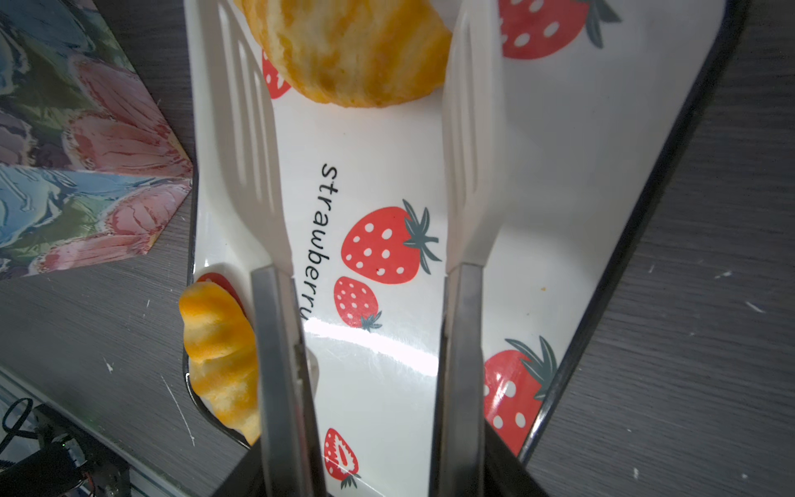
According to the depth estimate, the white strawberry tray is 12.7 centimeters from the camera.
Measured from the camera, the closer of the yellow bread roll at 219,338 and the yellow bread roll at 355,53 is the yellow bread roll at 355,53.
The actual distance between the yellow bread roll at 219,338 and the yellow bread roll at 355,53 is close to 19.4 centimeters.
